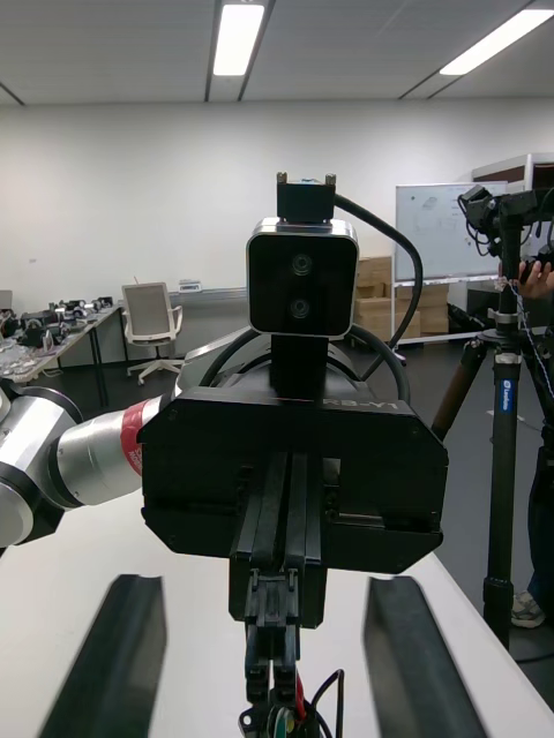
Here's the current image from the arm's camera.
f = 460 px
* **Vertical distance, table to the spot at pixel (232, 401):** 0.436 m
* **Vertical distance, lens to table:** 0.491 m
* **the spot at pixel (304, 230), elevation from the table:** 0.496 m
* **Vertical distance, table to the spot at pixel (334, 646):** 0.000 m
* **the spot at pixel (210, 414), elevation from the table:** 0.431 m
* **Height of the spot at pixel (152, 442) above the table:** 0.420 m
